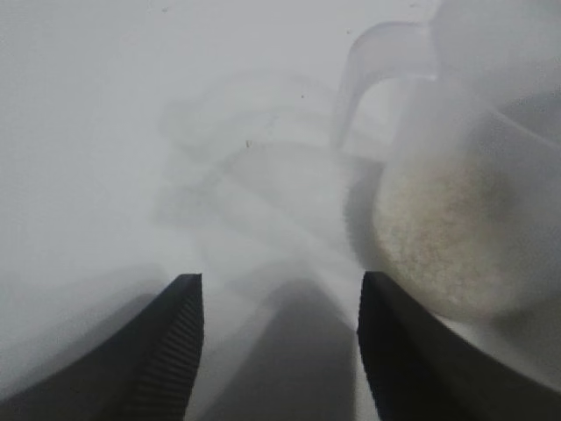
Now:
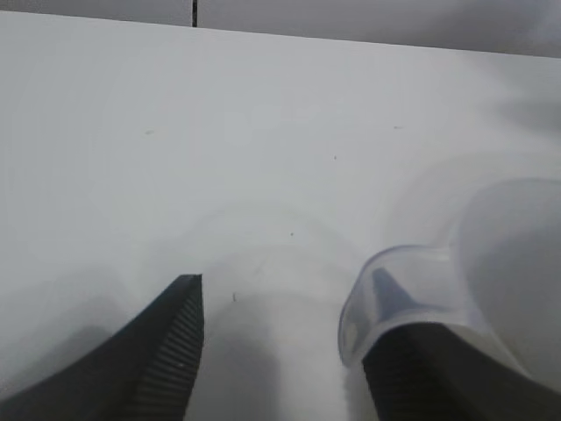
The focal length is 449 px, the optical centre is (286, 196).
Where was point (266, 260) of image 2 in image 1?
[278, 120]
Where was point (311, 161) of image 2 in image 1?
[324, 39]
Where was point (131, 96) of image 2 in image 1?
out of view
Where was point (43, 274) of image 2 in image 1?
[75, 128]
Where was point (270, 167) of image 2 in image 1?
[283, 43]
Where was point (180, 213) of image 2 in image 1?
[196, 81]
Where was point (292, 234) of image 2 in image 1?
[303, 100]
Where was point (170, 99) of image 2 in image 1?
out of view
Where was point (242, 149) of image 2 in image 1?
[256, 28]
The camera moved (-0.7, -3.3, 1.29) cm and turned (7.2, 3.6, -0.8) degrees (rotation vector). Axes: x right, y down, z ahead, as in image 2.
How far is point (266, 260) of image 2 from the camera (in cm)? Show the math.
Match in image 1: (278, 120)
Lens distortion: small
Without the rotation = (278, 120) rotated by (-7.2, -3.6, 0.8) degrees = (251, 177)
Disparity in y = 177 - 260 = -83 px
Pixels from centre = 177 - 196 = -19 px
Depth = (focal length * move down - pixels from centre * move ahead) / disparity = (449 * (-3.3) - (-19) * 1.29) / (-83) = (-1481.7 - (-24.51)) / (-83) = -1457.19 / (-83) = 17.6 cm
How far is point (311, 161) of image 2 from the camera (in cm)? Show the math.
Match in image 1: (324, 39)
Lens distortion: small
Without the rotation = (324, 39) rotated by (-7.2, -3.6, 0.8) degrees = (297, 101)
Disparity in y = 101 - 161 = -60 px
Pixels from centre = 101 - 196 = -95 px
Depth = (focal length * move down - pixels from centre * move ahead) / disparity = (449 * (-3.3) - (-95) * 1.29) / (-60) = (-1481.7 - (-122.55)) / (-60) = -1359.15 / (-60) = 22.7 cm
